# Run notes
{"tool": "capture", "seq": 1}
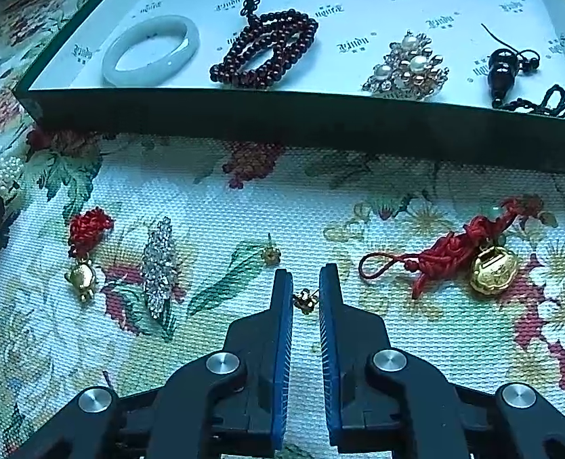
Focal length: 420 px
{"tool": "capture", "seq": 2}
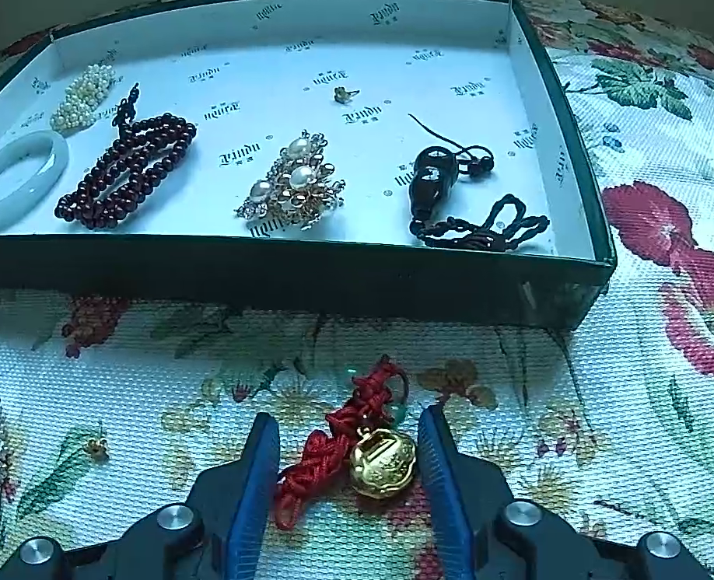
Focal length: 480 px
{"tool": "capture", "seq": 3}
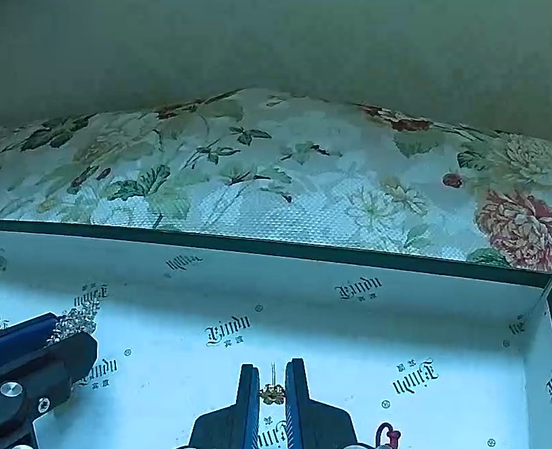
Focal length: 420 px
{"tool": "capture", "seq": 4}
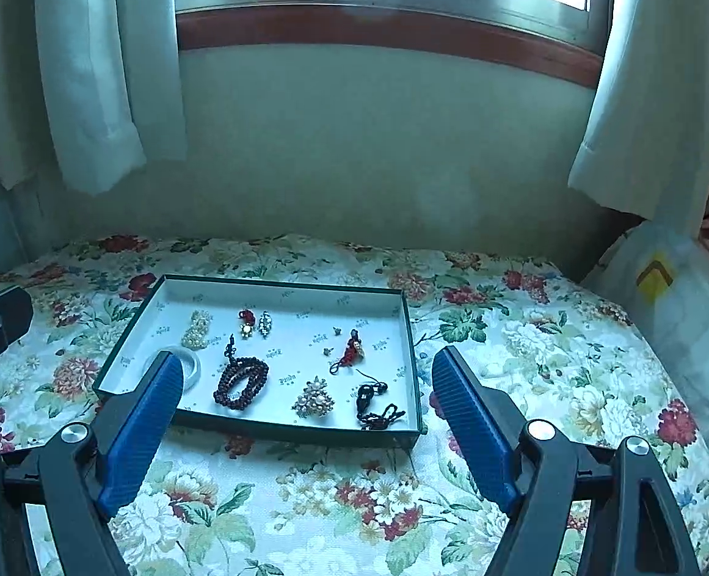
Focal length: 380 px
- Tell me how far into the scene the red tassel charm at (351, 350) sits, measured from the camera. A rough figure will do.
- ~0.43 m
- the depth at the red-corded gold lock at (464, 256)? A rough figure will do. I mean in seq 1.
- ~0.14 m
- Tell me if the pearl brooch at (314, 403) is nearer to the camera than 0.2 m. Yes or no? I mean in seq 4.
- no
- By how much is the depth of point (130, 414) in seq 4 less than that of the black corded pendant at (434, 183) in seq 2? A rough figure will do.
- 0.08 m
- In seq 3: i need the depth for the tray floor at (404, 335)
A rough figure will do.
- ~0.16 m
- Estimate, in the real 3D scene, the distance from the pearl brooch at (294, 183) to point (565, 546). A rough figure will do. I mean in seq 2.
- ~0.13 m
